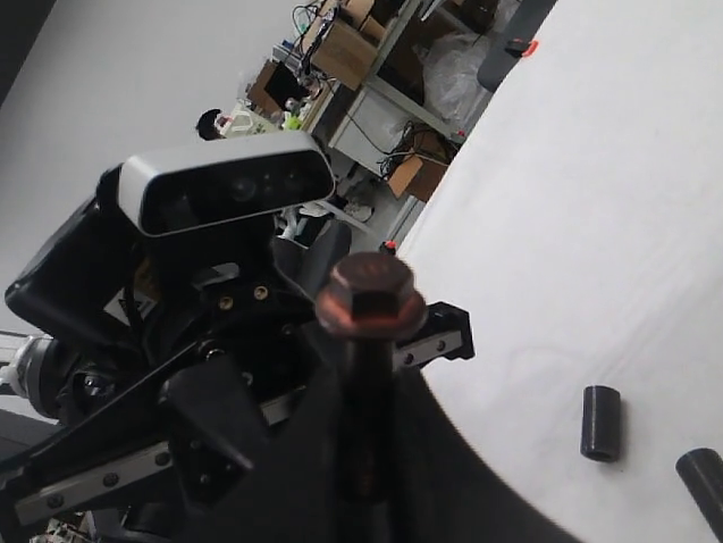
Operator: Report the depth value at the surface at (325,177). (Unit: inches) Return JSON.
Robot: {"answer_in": 7}
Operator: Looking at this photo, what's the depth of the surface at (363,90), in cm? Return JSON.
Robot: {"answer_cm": 231}
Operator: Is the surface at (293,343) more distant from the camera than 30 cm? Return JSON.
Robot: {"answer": false}
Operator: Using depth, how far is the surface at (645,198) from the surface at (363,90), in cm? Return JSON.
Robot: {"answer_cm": 210}
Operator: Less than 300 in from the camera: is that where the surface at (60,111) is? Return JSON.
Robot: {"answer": true}
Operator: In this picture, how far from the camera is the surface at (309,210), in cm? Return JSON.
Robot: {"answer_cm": 277}
